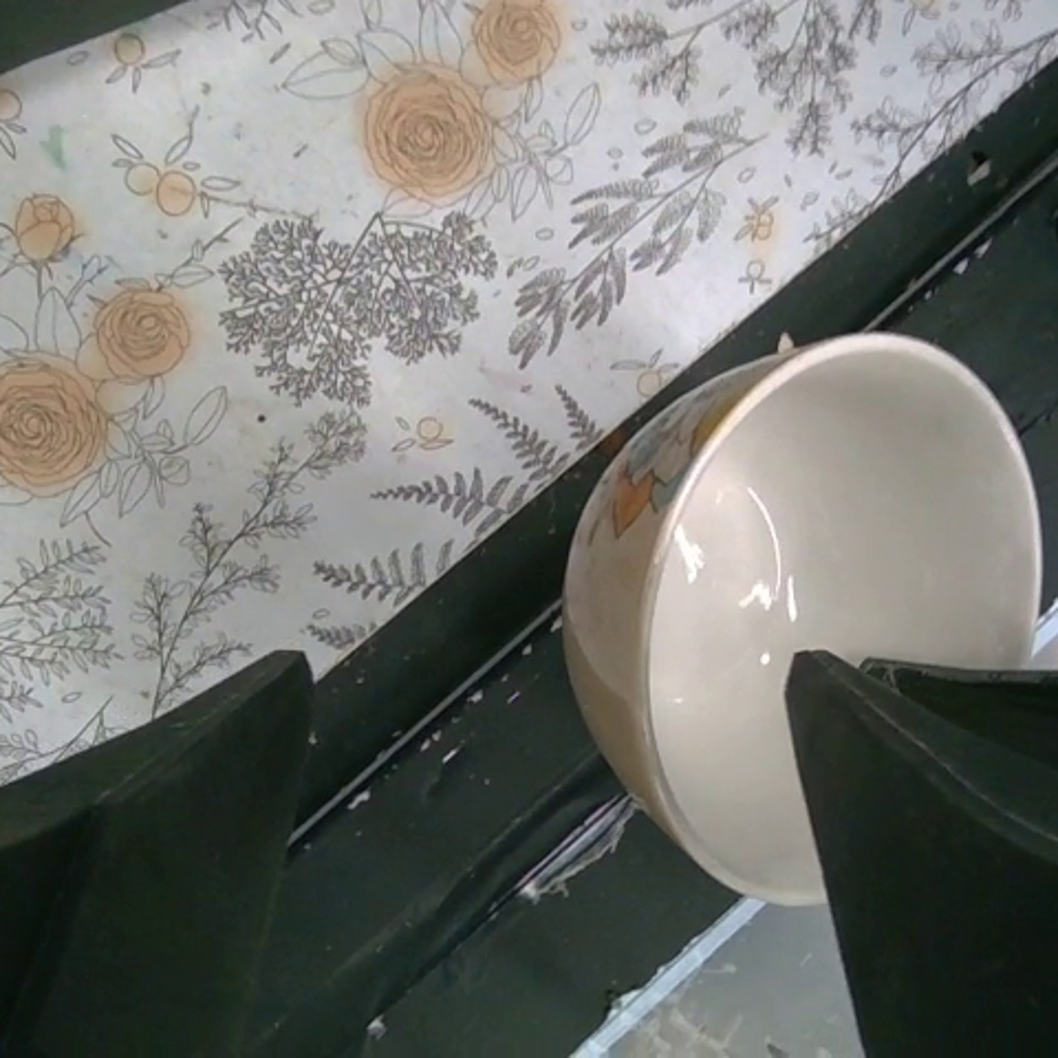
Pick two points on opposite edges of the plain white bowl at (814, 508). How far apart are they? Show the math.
Physical size ≈ 10.9 cm
Edges: (626, 787), (975, 378)
Size in pixels = √((975 − 626)² + (787 − 378)²) = 538 px
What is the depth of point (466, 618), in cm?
31.2
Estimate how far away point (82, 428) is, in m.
0.283
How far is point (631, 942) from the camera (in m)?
0.327
